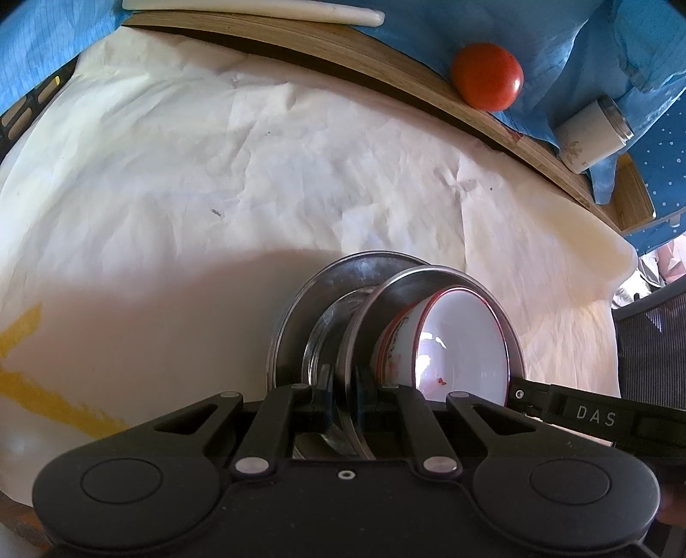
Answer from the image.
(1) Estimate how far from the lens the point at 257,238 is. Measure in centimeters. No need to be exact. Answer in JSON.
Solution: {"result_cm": 21}
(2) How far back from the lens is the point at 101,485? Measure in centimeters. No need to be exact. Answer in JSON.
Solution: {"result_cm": 4}
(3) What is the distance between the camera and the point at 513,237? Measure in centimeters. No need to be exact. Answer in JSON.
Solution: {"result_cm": 33}
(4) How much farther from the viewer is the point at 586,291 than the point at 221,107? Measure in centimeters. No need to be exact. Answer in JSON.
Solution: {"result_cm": 15}
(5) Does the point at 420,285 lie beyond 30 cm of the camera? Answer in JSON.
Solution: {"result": false}
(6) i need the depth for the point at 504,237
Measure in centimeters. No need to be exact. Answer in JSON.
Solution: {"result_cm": 32}
